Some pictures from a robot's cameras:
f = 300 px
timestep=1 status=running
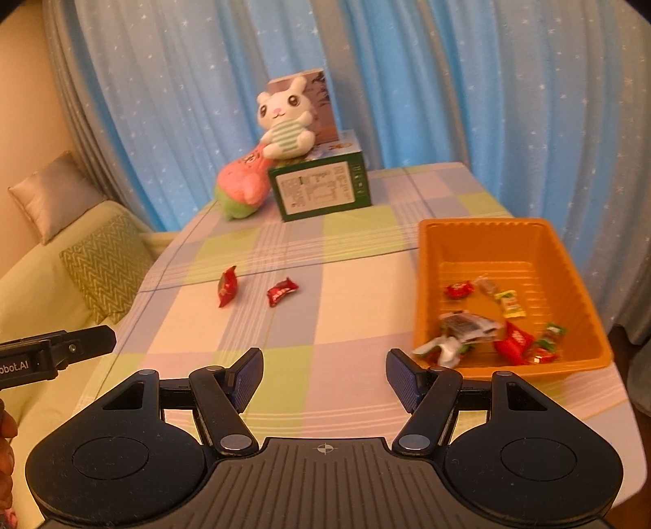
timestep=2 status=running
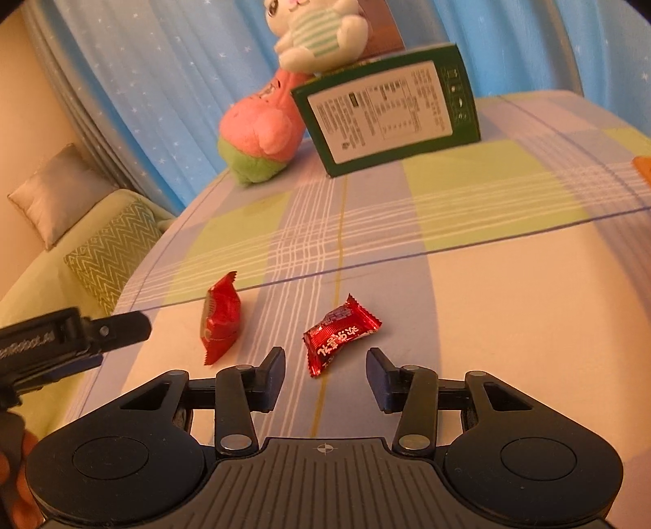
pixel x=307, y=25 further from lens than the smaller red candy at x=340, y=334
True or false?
True.

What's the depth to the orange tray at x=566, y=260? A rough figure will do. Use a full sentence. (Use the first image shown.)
The distance between the lens and the orange tray at x=566, y=260 is 0.30m.

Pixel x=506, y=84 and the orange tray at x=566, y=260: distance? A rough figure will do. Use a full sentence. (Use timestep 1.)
The direct distance between pixel x=506, y=84 and the orange tray at x=566, y=260 works out to 0.64m.

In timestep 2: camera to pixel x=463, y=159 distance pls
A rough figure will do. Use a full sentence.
The camera is separated from pixel x=463, y=159 by 0.29m.

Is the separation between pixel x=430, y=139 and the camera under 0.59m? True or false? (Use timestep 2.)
True.

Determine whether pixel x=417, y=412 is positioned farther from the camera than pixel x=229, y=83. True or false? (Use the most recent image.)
False.

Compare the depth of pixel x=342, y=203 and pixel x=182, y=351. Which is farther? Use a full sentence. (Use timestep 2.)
Comparing how far pixel x=342, y=203 and pixel x=182, y=351 are from the camera, the farther is pixel x=342, y=203.

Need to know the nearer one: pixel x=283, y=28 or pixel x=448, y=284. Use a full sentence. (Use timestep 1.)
Comparing pixel x=283, y=28 and pixel x=448, y=284, the smaller distance from the camera belongs to pixel x=448, y=284.

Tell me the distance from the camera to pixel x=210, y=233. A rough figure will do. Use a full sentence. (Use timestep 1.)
As far as I can tell, pixel x=210, y=233 is 0.73m from the camera.

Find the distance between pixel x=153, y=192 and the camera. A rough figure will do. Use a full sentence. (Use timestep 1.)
Pixel x=153, y=192 has a depth from the camera of 1.31m.

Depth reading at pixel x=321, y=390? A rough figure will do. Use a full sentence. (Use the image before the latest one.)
From where the picture was taken, pixel x=321, y=390 is about 0.34m away.

